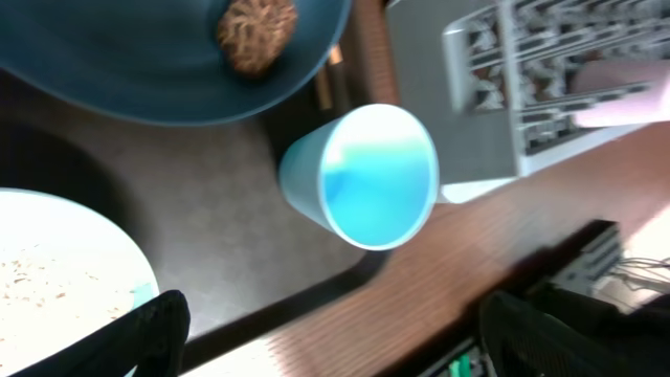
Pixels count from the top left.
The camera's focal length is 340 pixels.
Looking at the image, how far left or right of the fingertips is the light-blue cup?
Right 1.6 cm.
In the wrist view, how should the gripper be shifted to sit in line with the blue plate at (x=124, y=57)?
Left 11.9 cm, up 5.5 cm.
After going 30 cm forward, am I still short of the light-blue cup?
No.
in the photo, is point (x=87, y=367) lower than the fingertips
Yes.
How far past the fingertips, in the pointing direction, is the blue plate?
13.0 cm.
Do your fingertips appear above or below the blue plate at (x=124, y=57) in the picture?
Below.
